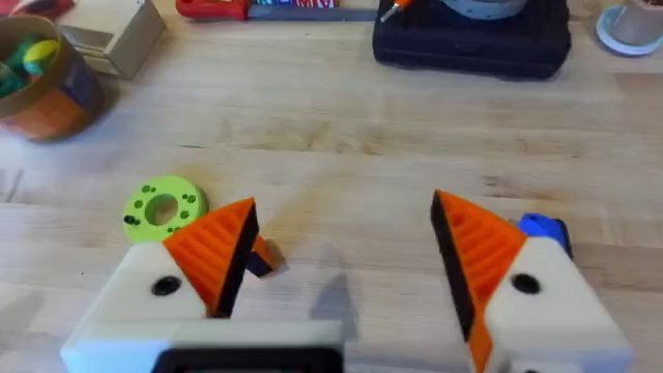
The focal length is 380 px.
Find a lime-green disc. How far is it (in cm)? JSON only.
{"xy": [164, 190], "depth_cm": 43.3}
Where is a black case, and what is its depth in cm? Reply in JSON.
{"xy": [514, 48], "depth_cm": 44.1}
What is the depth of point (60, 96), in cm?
44.3
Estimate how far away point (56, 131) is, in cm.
47.0
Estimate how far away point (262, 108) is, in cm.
49.6
